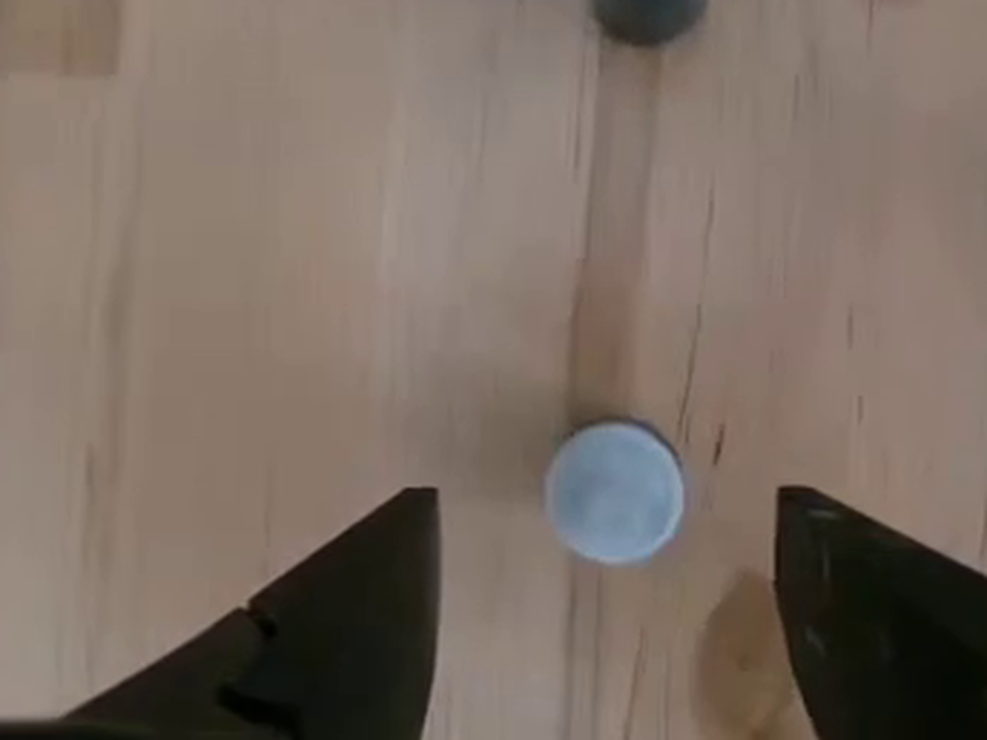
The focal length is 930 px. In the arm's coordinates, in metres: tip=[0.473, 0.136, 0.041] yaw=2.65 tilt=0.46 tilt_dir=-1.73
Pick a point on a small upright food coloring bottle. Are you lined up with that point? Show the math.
Small upright food coloring bottle: at (618, 489)
Going straight down, the gripper lands at: (610, 521)
Offset right in the image: about 0.001 m
Offset up in the image: about 0.004 m
Image right, in the arm's axes = (cos(yaw), sin(yaw)) = (cos(2.65), sin(2.65)) = (-0.882, 0.472)
Image up, in the arm's axes = (-sin(yaw), cos(yaw)) = (-0.472, -0.882)
Move = offset right * image right + offset up * image up = 0.001 * (-0.882, 0.472) + 0.004 * (-0.472, -0.882) = (-0.003, -0.003) m
Goal = tip + move = (0.473, 0.136) + (-0.003, -0.003) = (0.470, 0.133) m
Distance to move = sqrt((-0.003)^2 + (-0.003)^2) = 0.004 m
Lined up (within 0.02 m)? 0.004 < 0.02, so yes
